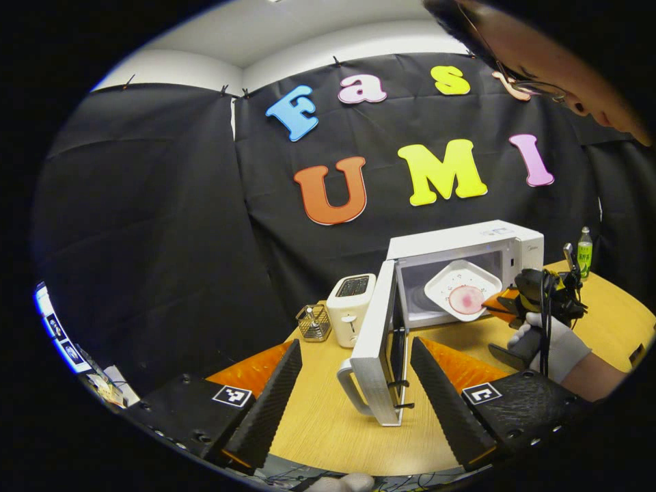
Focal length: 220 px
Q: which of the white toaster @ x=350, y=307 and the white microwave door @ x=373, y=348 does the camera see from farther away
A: the white toaster
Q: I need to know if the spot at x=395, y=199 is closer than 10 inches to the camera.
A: no
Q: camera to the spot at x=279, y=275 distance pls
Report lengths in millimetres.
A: I'd estimate 921 millimetres.
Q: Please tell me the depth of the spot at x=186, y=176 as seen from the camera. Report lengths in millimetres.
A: 681 millimetres or so.
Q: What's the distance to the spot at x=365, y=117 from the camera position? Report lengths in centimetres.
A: It's roughly 75.2 centimetres from the lens.
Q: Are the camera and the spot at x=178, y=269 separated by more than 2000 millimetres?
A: no
